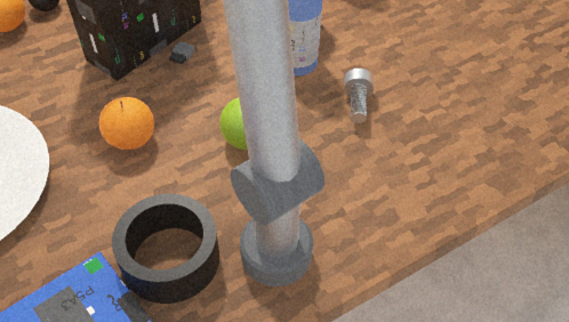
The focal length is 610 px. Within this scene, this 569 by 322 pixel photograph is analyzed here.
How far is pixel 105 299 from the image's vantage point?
0.593 metres

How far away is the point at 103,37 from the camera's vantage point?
0.749 metres

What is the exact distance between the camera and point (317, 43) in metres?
0.793

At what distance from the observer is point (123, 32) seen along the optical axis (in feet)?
2.520

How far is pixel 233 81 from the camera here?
0.809 meters

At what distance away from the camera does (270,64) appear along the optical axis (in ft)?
1.407

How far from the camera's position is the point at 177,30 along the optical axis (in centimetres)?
84.8

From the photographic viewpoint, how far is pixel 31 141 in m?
0.724
